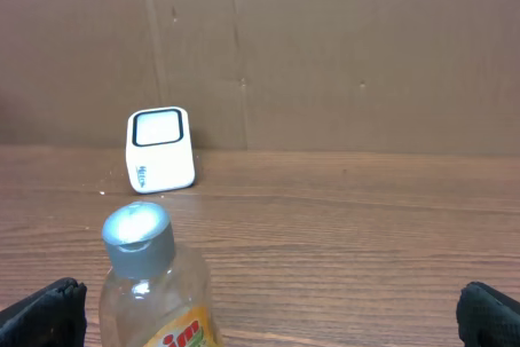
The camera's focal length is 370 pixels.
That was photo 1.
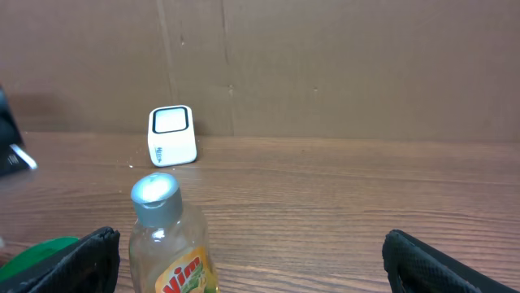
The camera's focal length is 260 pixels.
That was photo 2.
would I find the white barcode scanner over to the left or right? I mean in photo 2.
Left
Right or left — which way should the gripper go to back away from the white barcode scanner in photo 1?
Right
